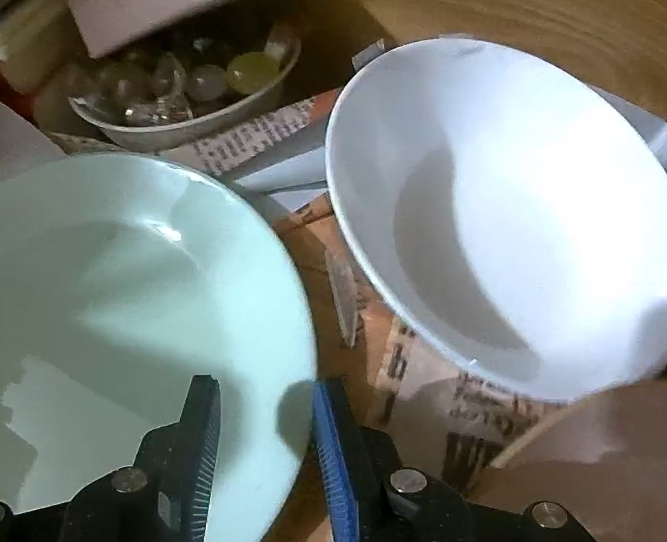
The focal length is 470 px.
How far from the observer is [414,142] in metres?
0.186

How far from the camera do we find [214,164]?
0.577ft

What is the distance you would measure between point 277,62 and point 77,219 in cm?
10.5

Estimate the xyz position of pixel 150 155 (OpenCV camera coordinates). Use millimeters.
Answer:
(-73, -47, 176)

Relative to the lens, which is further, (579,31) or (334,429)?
(579,31)

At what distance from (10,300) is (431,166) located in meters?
0.185

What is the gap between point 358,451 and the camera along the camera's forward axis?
0.089m

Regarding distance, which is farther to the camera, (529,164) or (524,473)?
(529,164)

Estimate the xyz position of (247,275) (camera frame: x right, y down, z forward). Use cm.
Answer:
(-3.0, 0.1, 16.0)

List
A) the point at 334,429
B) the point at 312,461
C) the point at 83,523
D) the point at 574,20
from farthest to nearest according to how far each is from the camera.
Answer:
the point at 574,20 > the point at 312,461 > the point at 334,429 > the point at 83,523

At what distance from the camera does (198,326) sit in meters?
0.160

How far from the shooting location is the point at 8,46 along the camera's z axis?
145 mm

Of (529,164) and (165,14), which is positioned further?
(529,164)

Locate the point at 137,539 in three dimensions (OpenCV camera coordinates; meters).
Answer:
(-0.030, 0.043, 0.061)

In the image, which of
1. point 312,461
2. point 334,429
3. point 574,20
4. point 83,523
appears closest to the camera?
point 83,523

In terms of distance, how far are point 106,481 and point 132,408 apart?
3.22 inches

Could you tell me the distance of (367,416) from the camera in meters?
0.153

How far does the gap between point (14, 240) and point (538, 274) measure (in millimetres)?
221

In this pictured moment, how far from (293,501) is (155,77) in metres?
0.167

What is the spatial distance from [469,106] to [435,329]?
4.21 inches

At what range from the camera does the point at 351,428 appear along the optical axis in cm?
9.6

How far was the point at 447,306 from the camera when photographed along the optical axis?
172mm

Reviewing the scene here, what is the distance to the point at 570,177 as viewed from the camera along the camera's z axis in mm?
181
